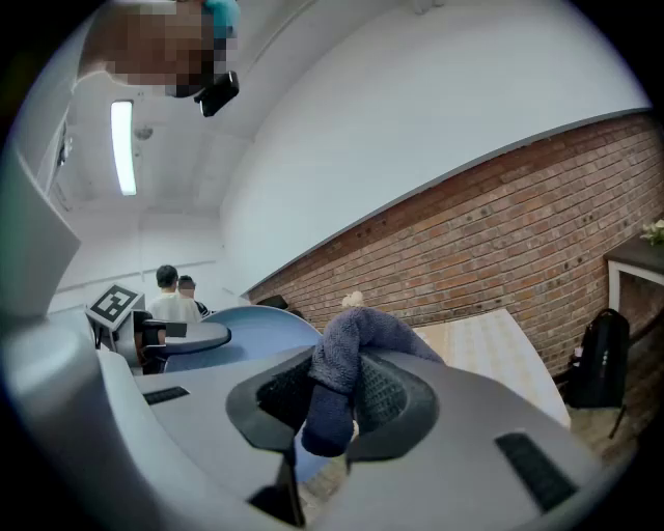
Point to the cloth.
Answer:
(349, 363)

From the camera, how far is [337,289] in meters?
1.302

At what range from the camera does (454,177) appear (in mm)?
671

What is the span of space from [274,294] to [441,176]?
6.861 ft

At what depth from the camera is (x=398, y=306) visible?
98.7 cm

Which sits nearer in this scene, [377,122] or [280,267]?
[377,122]

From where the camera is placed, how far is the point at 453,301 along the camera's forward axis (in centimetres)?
76.6

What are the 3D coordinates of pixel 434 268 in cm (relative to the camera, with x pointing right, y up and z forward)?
(58.5, -1.6, 82.3)

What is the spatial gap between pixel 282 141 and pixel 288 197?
1.981 feet

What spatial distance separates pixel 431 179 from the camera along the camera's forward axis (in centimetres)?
64.1

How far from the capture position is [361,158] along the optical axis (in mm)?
816

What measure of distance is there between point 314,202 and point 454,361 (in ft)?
3.957

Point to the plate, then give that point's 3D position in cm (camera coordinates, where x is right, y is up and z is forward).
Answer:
(245,332), at (-14.1, -10.7, 22.0)

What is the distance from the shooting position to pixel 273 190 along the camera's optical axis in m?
1.414

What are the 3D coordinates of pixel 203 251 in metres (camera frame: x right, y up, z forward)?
(-2.380, 0.254, 2.387)

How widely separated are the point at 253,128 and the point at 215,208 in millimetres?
1939

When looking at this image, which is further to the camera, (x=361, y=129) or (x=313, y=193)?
(x=313, y=193)

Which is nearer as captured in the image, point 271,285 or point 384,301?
point 384,301

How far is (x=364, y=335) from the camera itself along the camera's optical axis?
3.57 inches
